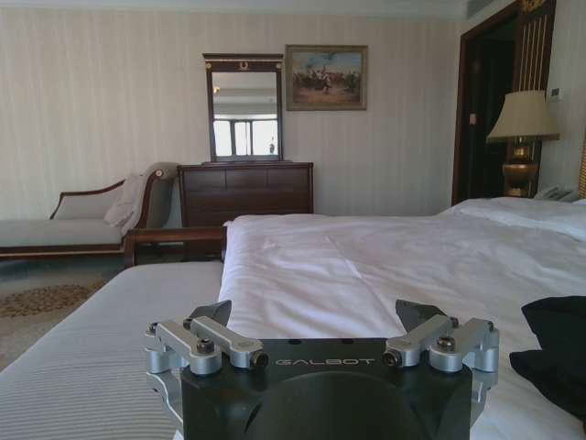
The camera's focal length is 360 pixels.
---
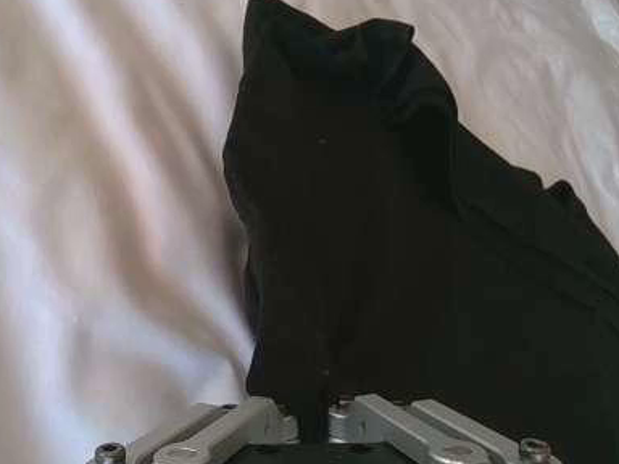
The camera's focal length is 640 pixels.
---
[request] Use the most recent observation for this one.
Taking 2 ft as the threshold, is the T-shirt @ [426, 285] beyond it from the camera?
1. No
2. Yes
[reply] 1
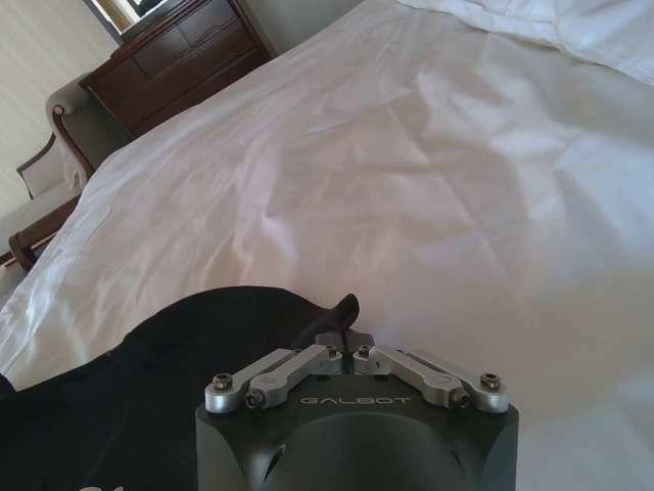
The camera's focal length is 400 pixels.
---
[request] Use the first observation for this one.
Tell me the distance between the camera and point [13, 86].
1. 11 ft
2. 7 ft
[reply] 1
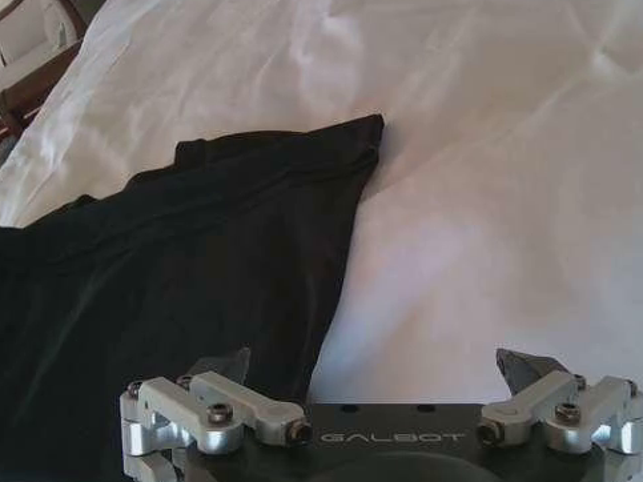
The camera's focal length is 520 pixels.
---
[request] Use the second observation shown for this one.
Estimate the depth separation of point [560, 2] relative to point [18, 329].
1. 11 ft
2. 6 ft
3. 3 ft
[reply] 3
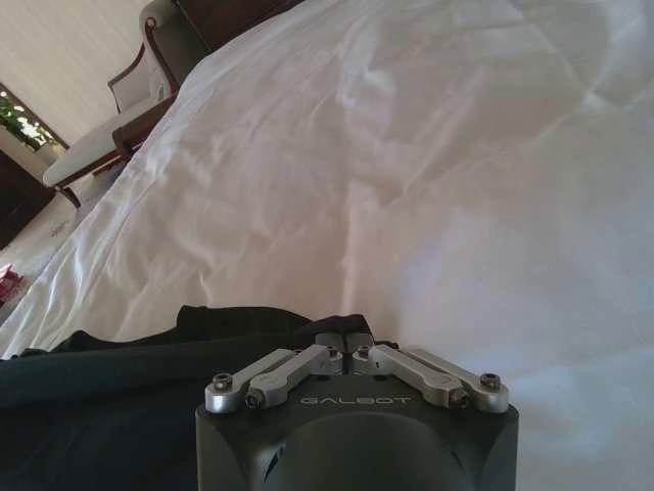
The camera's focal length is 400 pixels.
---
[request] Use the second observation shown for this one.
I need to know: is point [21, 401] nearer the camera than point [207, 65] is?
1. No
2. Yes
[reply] 2
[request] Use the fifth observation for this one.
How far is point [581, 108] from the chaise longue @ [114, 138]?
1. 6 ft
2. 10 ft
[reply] 1
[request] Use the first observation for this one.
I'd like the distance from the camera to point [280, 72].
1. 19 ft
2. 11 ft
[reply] 2
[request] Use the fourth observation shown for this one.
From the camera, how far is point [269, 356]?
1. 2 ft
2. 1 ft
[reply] 2
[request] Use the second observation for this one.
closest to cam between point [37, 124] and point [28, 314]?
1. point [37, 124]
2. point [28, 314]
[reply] 2
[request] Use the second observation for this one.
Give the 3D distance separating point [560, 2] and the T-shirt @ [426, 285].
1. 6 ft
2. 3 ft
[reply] 2
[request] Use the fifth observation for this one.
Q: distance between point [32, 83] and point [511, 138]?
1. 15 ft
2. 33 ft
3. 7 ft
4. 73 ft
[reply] 1
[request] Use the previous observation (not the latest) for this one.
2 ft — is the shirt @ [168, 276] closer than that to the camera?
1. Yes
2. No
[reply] 1
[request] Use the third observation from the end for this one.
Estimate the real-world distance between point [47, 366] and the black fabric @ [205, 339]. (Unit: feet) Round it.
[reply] 1 ft
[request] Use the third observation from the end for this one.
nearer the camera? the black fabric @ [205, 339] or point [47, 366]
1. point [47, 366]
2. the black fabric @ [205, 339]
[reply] 2
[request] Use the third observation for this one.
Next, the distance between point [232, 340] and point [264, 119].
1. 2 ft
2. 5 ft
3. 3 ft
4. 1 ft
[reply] 1
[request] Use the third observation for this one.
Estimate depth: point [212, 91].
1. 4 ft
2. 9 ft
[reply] 2
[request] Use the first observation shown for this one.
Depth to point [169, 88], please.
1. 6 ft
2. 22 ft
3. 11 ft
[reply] 3
